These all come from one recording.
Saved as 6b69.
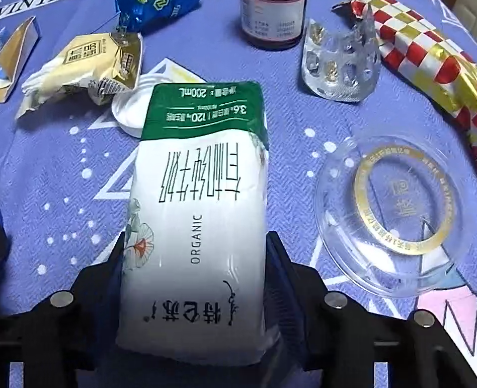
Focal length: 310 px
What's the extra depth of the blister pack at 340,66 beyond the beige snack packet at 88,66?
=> 0.040 meters
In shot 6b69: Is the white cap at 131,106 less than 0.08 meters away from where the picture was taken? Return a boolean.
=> False
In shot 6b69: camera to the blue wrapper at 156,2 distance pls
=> 0.178 meters
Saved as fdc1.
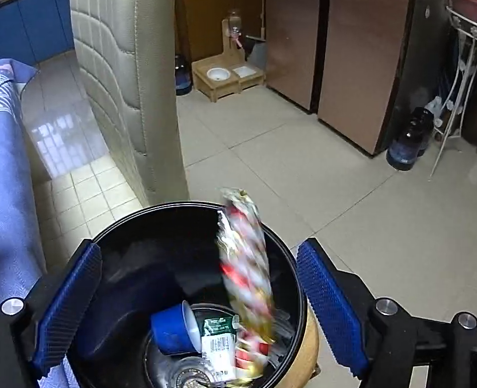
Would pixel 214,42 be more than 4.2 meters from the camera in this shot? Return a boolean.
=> False
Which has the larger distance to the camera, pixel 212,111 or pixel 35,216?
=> Pixel 212,111
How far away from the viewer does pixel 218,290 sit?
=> 0.424 meters
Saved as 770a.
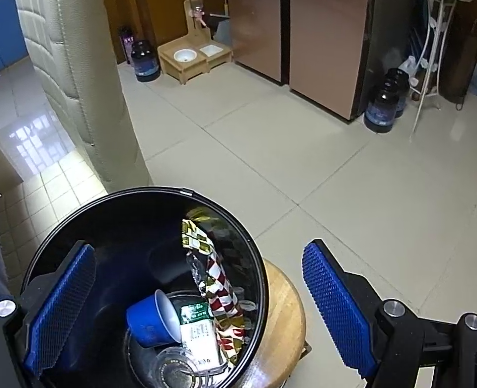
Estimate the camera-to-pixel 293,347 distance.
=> 0.432 meters
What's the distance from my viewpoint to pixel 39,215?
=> 0.574 meters
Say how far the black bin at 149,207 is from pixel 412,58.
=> 1.666 meters
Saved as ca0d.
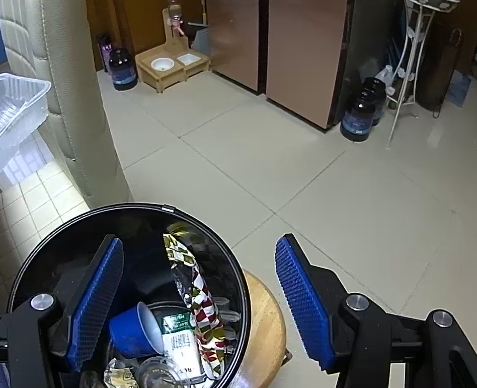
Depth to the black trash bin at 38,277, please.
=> 0.254 meters
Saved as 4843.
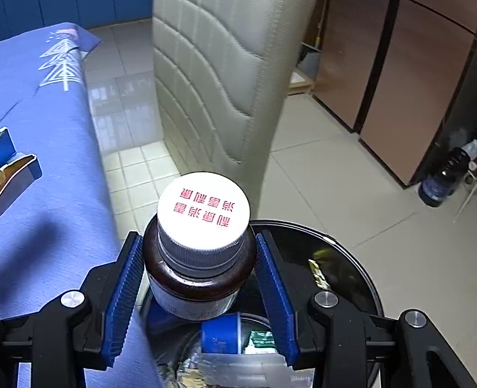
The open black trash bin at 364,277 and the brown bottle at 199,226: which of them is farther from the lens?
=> The open black trash bin
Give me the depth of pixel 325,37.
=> 1.497 meters
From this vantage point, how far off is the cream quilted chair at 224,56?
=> 0.317 meters
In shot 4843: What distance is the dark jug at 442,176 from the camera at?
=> 1.231 meters
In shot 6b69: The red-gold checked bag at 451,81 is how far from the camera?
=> 0.148 meters
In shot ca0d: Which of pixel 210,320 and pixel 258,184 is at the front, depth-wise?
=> Pixel 210,320
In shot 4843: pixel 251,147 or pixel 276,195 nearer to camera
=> Pixel 251,147
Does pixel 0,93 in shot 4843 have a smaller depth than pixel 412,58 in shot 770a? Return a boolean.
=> True
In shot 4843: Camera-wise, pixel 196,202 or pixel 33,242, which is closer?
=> Pixel 196,202
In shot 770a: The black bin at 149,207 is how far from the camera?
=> 0.305 meters
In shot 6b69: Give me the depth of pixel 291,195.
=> 0.144 meters
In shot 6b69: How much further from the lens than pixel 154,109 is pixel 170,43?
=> 0.077 meters
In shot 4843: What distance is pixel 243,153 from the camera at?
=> 0.339 meters
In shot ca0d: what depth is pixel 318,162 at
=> 1.309 meters
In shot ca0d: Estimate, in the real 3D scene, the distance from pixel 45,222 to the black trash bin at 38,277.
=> 0.364 meters
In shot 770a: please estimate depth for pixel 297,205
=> 1.117 meters
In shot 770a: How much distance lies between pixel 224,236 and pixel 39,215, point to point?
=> 0.505 meters
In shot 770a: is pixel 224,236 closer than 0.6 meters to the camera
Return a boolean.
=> True
